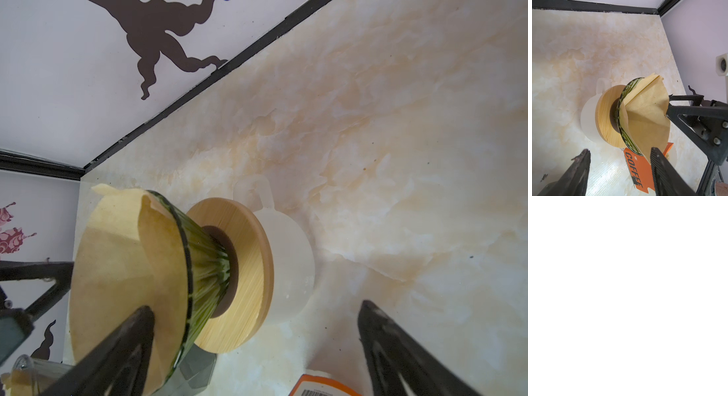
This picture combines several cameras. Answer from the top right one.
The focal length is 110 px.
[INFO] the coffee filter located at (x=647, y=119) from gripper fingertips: 8cm
